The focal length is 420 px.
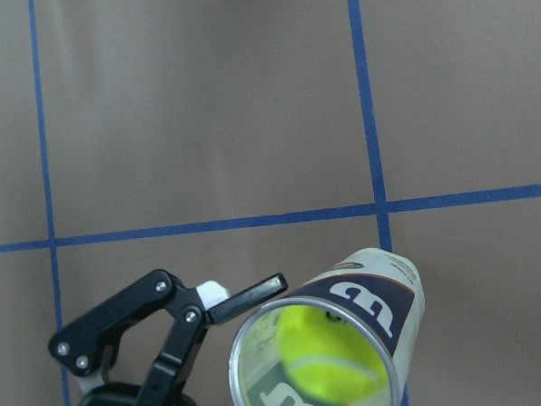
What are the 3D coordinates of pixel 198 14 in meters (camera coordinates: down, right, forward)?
(-0.197, -0.075, 0.437)

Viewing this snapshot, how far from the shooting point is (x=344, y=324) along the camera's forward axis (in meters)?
0.196

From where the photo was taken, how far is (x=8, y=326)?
0.545 m

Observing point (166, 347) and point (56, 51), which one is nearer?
point (166, 347)

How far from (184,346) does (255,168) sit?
0.761 feet

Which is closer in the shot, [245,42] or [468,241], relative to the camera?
[468,241]

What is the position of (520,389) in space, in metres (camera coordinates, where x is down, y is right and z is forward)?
(0.148, 0.199, 0.331)

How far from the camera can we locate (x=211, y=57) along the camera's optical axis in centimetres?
43.2

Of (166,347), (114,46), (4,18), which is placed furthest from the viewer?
(4,18)

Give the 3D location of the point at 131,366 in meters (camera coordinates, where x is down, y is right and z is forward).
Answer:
(0.186, -0.159, 0.474)

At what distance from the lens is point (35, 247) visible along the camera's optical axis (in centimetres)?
52.6

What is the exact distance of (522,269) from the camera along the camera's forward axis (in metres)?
0.331

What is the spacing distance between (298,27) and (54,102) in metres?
0.317

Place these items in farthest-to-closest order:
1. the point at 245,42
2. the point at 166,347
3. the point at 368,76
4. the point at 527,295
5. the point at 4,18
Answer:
the point at 4,18 > the point at 245,42 > the point at 368,76 > the point at 527,295 > the point at 166,347

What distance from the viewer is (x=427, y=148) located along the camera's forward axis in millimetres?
357

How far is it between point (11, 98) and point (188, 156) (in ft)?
0.920

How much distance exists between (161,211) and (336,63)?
0.237 metres

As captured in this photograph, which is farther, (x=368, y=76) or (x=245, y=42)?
(x=245, y=42)

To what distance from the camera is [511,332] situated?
334 millimetres

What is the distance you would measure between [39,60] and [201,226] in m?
0.308

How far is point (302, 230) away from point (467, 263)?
144 mm

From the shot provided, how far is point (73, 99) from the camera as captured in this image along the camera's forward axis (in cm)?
50.2

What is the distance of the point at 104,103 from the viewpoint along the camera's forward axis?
0.484 metres
